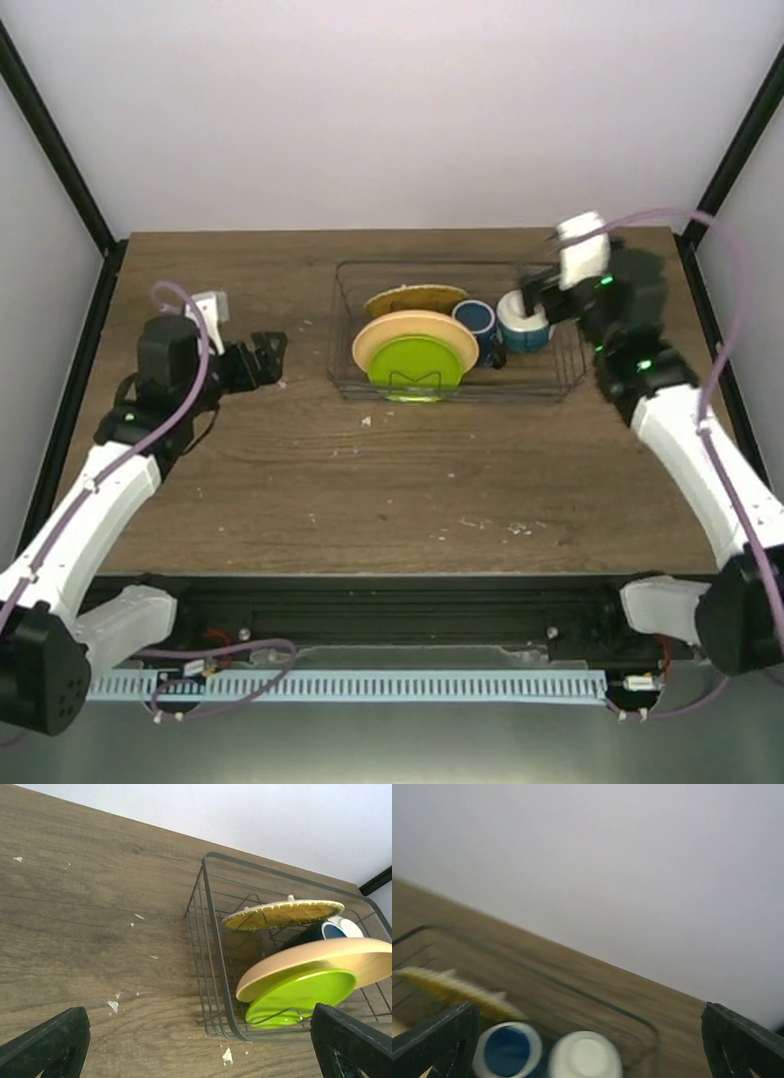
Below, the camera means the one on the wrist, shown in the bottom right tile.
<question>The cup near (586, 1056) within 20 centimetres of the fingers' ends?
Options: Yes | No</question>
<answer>No</answer>
